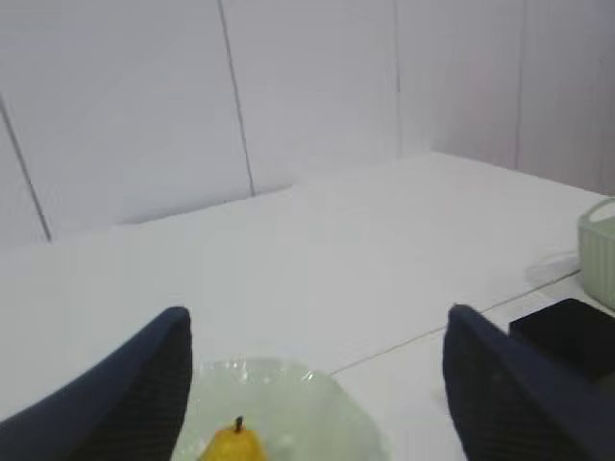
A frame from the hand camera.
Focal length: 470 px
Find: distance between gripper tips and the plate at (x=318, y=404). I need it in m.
My estimate: 0.315 metres.
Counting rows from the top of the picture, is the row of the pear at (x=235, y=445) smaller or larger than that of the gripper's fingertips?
The row number is larger for the pear at (x=235, y=445).
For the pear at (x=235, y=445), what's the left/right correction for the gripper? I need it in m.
It comes to 0.050 metres to the left.
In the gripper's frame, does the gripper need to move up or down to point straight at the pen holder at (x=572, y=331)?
It's down in the gripper's frame.
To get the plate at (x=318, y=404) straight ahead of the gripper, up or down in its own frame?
Move down.
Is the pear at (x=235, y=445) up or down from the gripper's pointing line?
Move down.
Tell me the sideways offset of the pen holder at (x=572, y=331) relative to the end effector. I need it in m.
It's 0.199 metres to the right.
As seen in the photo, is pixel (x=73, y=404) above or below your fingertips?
Pixel (x=73, y=404) appears below the fingertips in the photo.
